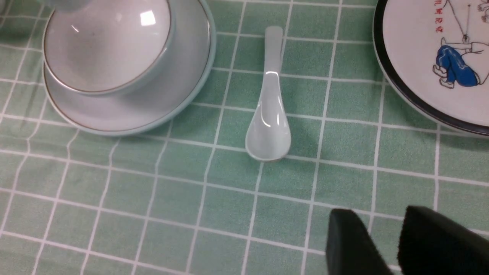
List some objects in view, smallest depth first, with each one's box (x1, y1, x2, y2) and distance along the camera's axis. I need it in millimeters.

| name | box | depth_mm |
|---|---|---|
| white ceramic spoon | [245, 26, 291, 162] | 291 |
| white plate with black rim | [373, 0, 489, 136] | 303 |
| green checkered tablecloth | [0, 0, 489, 275] | 310 |

